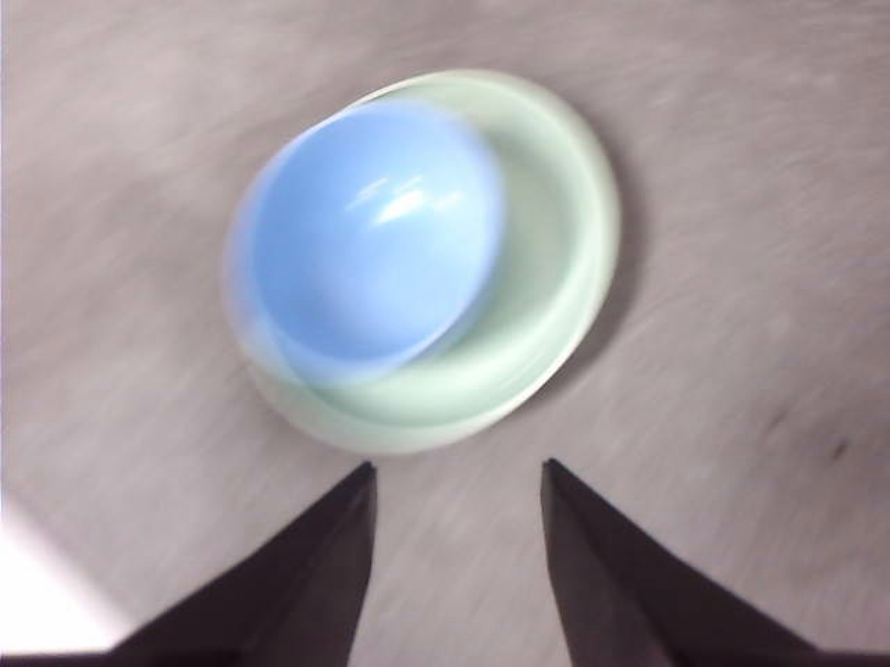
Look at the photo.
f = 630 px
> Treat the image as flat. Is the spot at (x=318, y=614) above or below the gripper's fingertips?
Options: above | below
below
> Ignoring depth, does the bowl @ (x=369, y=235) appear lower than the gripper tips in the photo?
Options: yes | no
no
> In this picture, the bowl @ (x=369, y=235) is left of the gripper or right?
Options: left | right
left
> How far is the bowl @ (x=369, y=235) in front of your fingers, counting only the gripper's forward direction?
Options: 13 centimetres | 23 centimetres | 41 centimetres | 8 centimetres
23 centimetres
